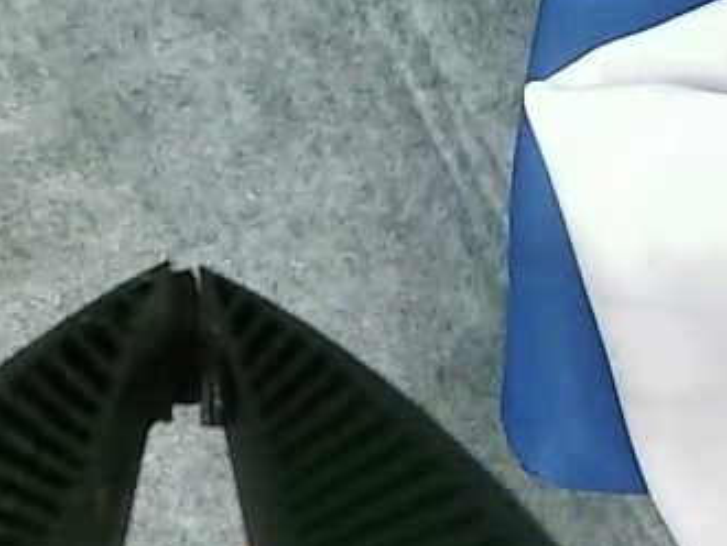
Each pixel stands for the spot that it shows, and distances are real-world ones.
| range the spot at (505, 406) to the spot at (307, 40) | 3.3 inches. |
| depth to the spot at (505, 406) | 8.0 inches. |
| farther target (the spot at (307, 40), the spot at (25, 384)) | The spot at (307, 40). |
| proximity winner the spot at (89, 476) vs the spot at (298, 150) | The spot at (89, 476). |
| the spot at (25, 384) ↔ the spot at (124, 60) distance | 4.6 inches. |
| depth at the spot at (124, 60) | 8.1 inches. |
